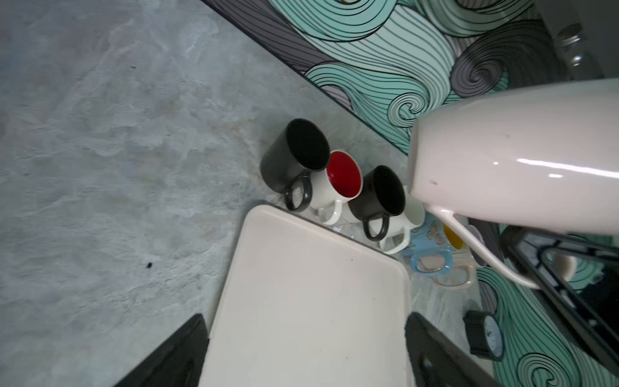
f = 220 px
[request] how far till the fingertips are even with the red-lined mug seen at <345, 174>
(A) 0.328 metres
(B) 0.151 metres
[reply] A
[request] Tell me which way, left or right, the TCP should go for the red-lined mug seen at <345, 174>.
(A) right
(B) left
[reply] A
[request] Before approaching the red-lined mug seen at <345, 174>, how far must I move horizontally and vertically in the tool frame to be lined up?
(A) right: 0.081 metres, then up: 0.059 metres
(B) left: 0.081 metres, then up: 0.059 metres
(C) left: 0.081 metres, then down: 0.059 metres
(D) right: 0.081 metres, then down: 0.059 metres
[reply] D
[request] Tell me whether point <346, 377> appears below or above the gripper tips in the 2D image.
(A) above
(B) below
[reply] B
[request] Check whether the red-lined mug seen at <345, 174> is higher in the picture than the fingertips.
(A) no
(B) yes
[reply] B
